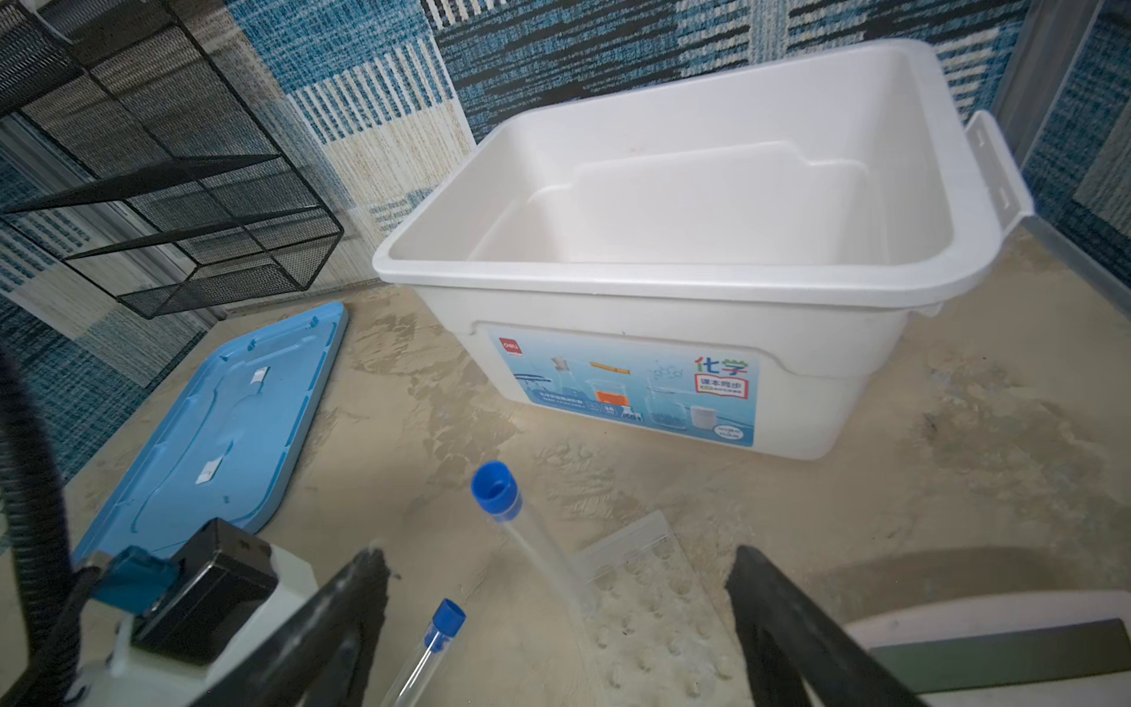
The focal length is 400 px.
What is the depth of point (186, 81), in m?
0.494
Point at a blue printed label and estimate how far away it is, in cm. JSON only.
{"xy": [677, 389], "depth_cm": 25.3}
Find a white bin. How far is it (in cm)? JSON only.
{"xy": [594, 244], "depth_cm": 44.4}
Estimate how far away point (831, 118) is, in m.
0.291
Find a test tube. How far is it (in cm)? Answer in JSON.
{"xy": [496, 492], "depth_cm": 14.8}
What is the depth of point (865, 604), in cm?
22.0
